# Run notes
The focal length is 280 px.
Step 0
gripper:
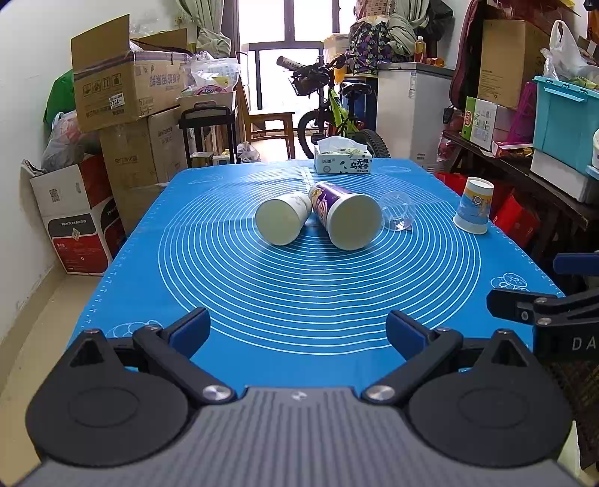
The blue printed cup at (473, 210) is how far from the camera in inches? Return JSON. {"result_in": 16.3}
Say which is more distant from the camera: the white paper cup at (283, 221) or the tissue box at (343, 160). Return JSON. {"result": "tissue box"}
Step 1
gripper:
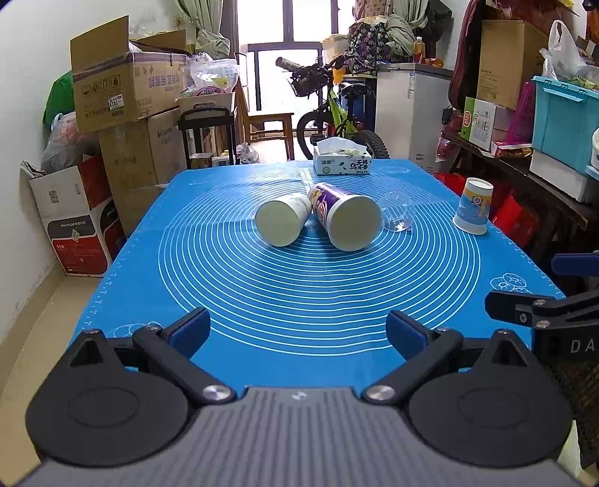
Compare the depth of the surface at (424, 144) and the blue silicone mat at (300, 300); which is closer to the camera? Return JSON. {"result": "blue silicone mat at (300, 300)"}
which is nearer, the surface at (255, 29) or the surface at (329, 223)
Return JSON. {"result": "surface at (329, 223)"}
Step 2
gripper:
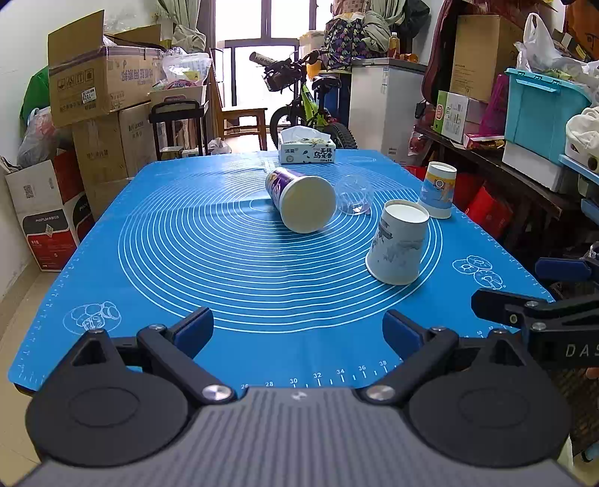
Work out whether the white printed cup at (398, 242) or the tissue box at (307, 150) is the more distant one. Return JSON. {"result": "tissue box"}
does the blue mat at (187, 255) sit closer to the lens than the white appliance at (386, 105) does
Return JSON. {"result": true}
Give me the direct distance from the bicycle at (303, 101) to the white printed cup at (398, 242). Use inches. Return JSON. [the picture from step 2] {"result_in": 56.9}
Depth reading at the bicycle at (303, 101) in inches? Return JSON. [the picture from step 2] {"result_in": 57.8}
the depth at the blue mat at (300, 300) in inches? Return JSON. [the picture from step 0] {"result_in": 12.4}
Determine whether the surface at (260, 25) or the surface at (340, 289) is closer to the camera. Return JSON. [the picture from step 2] {"result": "surface at (340, 289)"}
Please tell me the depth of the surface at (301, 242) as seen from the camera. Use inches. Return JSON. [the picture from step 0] {"result_in": 16.3}
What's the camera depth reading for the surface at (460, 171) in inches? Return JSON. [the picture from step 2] {"result_in": 48.7}
